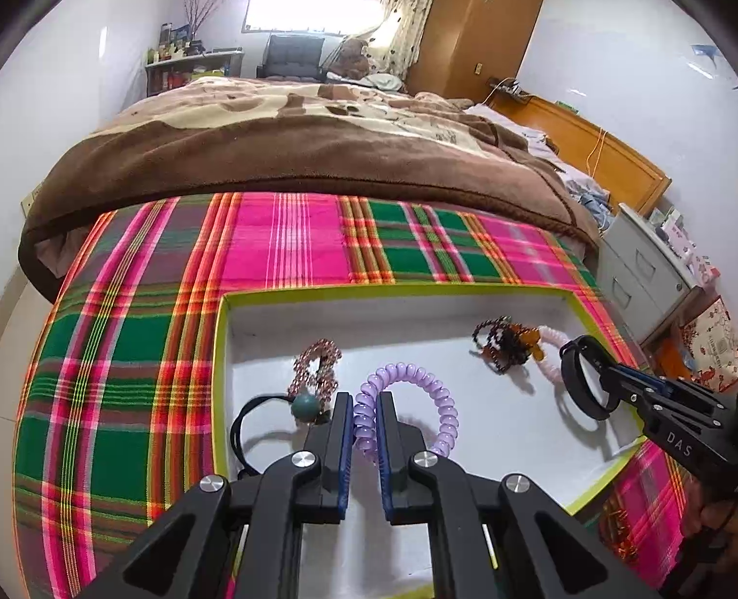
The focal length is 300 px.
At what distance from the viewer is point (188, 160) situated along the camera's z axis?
0.443 meters

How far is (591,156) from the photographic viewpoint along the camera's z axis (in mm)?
1108

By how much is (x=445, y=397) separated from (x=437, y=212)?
24.2 centimetres

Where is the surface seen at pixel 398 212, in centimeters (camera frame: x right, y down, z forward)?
(3.0, -9.0, 30.0)

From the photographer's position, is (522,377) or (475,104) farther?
(475,104)

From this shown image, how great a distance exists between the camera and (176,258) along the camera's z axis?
0.193m

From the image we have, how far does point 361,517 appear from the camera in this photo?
0.356ft

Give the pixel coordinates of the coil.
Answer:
(418,387)

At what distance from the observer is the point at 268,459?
0.118m

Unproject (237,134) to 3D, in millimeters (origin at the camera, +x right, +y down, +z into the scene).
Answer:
(-270, -350, 513)

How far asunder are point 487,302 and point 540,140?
5.473ft

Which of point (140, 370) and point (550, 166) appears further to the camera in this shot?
point (550, 166)

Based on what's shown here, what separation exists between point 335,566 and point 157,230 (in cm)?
27.3

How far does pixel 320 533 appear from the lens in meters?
0.099

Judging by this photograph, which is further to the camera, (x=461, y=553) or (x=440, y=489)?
(x=440, y=489)

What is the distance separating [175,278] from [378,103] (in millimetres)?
1198

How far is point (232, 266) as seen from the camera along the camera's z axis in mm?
201

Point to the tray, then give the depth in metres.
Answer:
(222, 373), 0.121 metres

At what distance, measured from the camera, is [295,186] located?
52.1 centimetres
